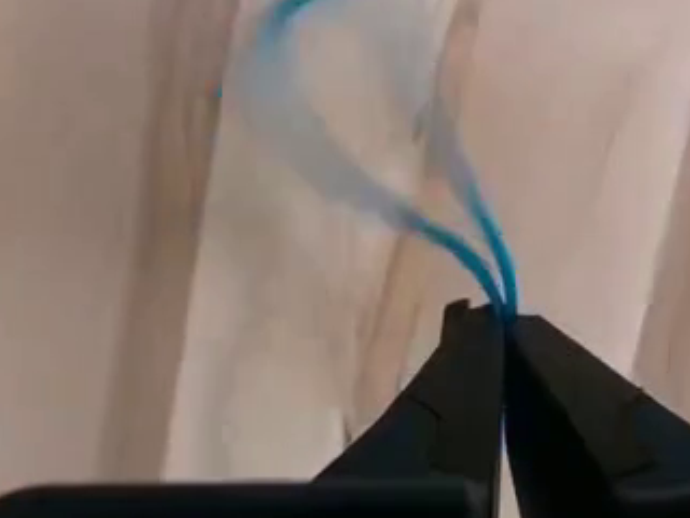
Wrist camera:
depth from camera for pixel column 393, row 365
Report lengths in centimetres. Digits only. 13.6
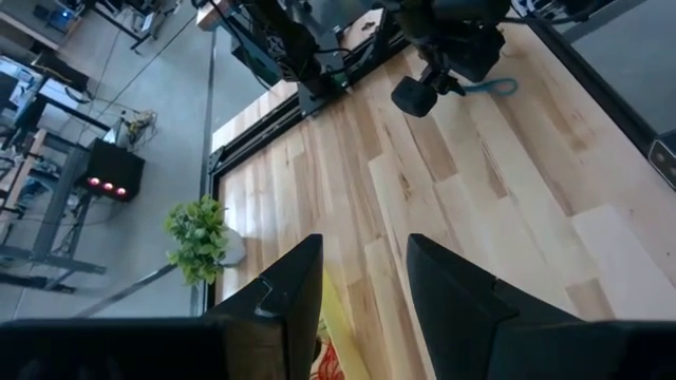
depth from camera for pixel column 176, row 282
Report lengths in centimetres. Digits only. 243.4
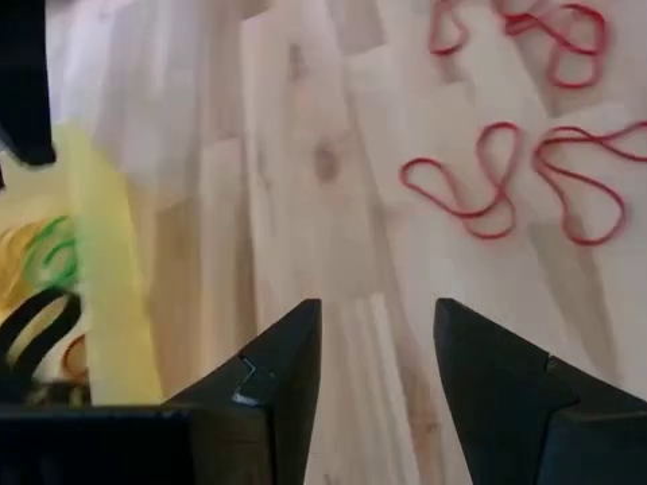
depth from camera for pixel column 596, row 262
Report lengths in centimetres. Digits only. 23.7
